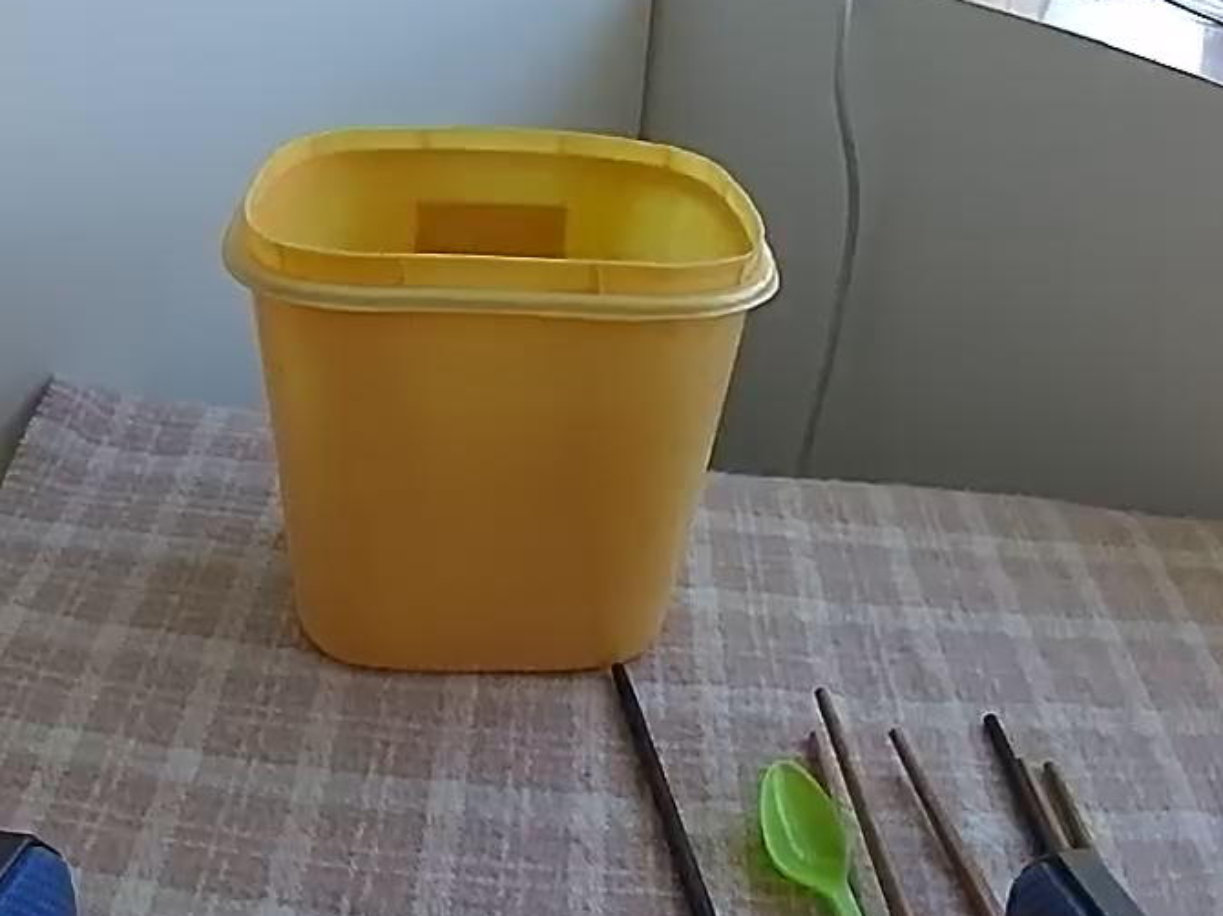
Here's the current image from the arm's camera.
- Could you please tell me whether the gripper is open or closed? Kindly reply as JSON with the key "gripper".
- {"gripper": "open"}
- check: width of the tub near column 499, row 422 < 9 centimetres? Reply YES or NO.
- NO
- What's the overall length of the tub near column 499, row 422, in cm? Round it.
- 17 centimetres
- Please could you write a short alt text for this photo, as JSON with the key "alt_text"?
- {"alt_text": "An open yellow plastic container stands near a corner, with a green spoon and several thin sticks in front of it."}
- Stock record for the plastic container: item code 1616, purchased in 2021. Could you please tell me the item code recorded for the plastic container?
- Item code 1616
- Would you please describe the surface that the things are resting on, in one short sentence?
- They are resting on a checked cloth in muted pinkish-brown and whitish tones.
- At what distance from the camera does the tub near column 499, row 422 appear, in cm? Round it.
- 28 centimetres
